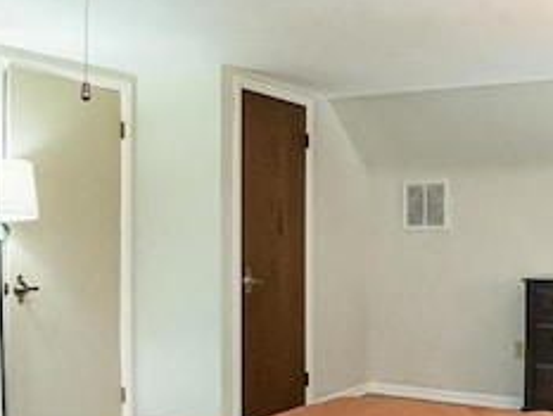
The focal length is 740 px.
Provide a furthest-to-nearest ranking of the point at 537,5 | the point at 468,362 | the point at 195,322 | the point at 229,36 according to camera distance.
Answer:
the point at 468,362, the point at 195,322, the point at 229,36, the point at 537,5

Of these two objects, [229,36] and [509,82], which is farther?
[509,82]

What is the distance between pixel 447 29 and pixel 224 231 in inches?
66.7

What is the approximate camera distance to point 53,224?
4201mm

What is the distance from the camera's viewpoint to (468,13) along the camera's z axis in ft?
10.2

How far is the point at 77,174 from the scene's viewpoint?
431 centimetres

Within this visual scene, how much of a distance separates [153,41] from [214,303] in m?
1.46

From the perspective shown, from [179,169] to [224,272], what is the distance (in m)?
0.67

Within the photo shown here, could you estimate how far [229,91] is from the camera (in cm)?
432

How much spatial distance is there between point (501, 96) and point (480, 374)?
6.48ft

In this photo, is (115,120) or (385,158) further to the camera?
(385,158)

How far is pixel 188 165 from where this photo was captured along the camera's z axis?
4396 mm

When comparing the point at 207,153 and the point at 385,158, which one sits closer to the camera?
the point at 207,153

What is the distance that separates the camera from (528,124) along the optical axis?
4.66 meters

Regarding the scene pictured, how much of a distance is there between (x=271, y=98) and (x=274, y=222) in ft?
2.54

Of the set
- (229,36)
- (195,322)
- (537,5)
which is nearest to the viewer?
(537,5)

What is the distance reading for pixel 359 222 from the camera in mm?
5575

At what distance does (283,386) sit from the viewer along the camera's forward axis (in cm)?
473

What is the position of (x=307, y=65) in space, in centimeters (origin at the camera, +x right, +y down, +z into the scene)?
(19, -80, 423)

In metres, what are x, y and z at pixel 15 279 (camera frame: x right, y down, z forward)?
(-1.33, 0.38, 4.03)

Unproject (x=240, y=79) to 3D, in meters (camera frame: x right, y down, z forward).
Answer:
(-0.19, -0.75, 4.42)

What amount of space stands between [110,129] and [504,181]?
266 centimetres

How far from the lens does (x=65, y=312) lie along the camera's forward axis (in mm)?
4248
